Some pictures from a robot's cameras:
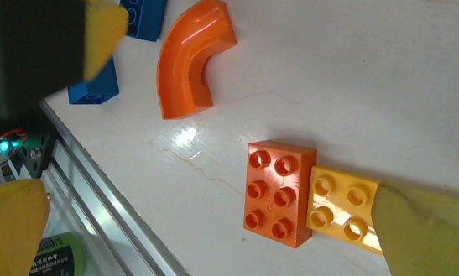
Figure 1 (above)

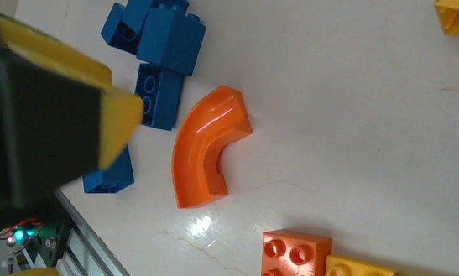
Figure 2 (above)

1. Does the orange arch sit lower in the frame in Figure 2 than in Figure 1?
yes
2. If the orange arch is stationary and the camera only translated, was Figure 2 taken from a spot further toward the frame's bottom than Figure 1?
no
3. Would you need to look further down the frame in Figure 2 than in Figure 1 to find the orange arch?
yes
